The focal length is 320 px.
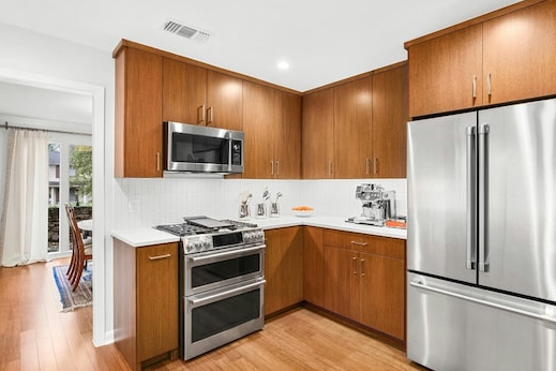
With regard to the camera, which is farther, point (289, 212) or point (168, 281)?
point (289, 212)

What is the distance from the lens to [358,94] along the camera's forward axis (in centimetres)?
328

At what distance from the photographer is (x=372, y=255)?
2.67m

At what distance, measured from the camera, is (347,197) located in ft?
12.1

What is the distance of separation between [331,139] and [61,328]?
128 inches

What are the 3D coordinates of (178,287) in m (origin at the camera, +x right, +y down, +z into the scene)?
(-0.76, 0.78, 2.38)

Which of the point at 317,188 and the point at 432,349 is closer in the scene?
the point at 432,349

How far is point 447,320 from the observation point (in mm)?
2096

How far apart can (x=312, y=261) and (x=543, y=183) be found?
2028 mm

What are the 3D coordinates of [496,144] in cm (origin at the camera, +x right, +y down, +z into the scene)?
(131, -24, 190)

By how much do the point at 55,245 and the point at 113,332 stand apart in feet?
13.3

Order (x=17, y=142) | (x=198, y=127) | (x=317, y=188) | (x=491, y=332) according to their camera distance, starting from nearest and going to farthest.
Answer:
(x=491, y=332) → (x=198, y=127) → (x=317, y=188) → (x=17, y=142)

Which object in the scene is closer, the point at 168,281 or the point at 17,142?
the point at 168,281

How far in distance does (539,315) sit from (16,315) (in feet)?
14.3

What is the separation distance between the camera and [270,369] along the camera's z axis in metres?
2.25

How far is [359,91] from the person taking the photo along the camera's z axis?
327cm

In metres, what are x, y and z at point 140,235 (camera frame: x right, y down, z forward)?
(-1.06, 0.39, 2.46)

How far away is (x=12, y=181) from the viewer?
5.13m

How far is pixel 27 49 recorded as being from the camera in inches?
92.1

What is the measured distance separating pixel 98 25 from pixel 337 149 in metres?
2.38

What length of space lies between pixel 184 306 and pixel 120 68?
1943mm

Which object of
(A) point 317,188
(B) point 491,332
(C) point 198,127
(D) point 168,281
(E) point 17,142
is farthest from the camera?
(E) point 17,142

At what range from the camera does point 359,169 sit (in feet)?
10.7
